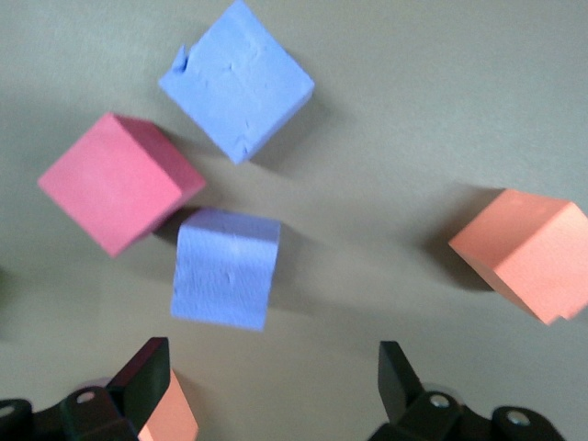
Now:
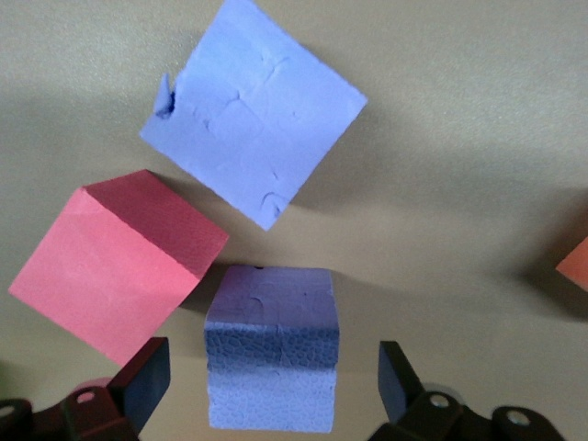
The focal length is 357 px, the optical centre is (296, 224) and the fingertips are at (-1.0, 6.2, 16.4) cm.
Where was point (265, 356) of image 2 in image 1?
[221, 259]
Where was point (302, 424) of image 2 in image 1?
[240, 319]
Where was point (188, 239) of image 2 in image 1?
[178, 169]
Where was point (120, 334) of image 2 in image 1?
[115, 229]
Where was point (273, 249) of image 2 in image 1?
[236, 200]
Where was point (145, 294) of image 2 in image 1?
[141, 199]
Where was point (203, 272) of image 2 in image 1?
[185, 191]
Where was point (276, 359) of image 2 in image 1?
[228, 263]
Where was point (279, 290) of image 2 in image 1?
[238, 223]
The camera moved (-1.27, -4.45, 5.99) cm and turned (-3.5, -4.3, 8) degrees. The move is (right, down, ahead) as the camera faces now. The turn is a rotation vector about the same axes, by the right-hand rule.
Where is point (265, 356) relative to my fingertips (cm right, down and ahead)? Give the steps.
In image 1: (221, 259)
Lens distortion: small
With the camera's turn undone = (221, 259) rotated by (3.5, 4.3, -8) degrees = (253, 245)
Disparity in y = 245 − 356 = -111 px
Pixels from centre = 245 − 224 = 21 px
Depth = (focal length × move down − pixels from centre × move ahead) / disparity = (357 × (-4.45) − 21 × 5.99) / (-111) = (-1588.65 − 125.79) / (-111) = -1714.44 / (-111) = 15.4 cm
Right of the camera = (x − centre x) × depth / focal length = (265 − 296) × 15.4 / 357 = -1.3 cm
Down from the camera = (y − centre y) × depth / focal length = (356 − 224) × 15.4 / 357 = 5.7 cm
Offset = (right, down, depth) − fingertips = (-1.3, 5.7, 15.4) − (-1.0, 6.2, 16.4) = (-0.3, -0.5, -1.0) cm
Between the fingers? yes
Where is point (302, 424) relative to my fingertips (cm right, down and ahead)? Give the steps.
In image 1: (240, 319)
Lens distortion: small
With the camera's turn undone = (240, 319) rotated by (3.5, 4.3, -8) degrees = (280, 300)
Disparity in y = 300 − 424 = -124 px
Pixels from centre = 300 − 224 = 76 px
Depth = (focal length × move down − pixels from centre × move ahead) / disparity = (357 × (-4.45) − 76 × 5.99) / (-124) = (-1588.65 − 455.24) / (-124) = -2043.89 / (-124) = 16.5 cm
Right of the camera = (x − centre x) × depth / focal length = (302 − 296) × 16.5 / 357 = 0.3 cm
Down from the camera = (y − centre y) × depth / focal length = (424 − 224) × 16.5 / 357 = 9.2 cm
Offset = (right, down, depth) − fingertips = (0.3, 9.2, 16.5) − (-1.0, 6.2, 16.4) = (1.3, 3.0, 0.1) cm
Between the fingers? no
